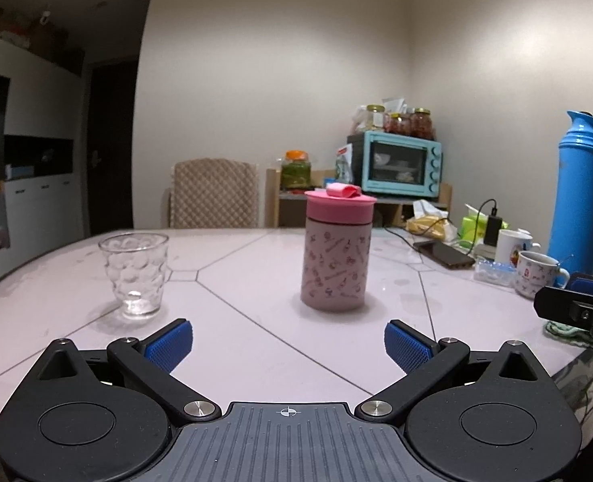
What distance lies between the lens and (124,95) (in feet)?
7.907

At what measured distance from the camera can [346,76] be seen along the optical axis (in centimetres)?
148.0

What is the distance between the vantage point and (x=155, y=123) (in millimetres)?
1355

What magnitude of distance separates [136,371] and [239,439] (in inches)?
1.63

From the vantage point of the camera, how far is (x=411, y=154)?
1.356 meters

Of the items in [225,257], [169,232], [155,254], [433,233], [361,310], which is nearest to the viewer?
[155,254]

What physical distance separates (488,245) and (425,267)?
0.659 feet

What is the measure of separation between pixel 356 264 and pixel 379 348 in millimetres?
105

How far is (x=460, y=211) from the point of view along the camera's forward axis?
4.166ft

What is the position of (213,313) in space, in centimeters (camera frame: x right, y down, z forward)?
(-9.7, 8.5, 33.9)

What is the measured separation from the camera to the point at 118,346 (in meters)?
0.084

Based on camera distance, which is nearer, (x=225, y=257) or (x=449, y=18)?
(x=225, y=257)

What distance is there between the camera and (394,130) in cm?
133.7

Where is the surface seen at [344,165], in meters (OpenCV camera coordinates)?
(0.229, -0.355, 1.387)

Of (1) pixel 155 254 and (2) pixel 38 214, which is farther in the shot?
(2) pixel 38 214

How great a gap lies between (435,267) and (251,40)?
1462 millimetres

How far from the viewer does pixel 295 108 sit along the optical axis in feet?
4.837

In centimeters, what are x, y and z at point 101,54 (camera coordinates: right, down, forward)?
(-198.7, -195.2, 217.9)

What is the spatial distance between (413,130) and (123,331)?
1.467 m

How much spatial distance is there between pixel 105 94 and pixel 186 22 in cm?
180.2

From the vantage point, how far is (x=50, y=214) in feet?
6.551

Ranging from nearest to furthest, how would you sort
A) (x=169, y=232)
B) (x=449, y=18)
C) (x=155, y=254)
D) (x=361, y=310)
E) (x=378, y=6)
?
(x=155, y=254), (x=361, y=310), (x=169, y=232), (x=449, y=18), (x=378, y=6)

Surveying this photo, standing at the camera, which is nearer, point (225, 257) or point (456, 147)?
point (225, 257)
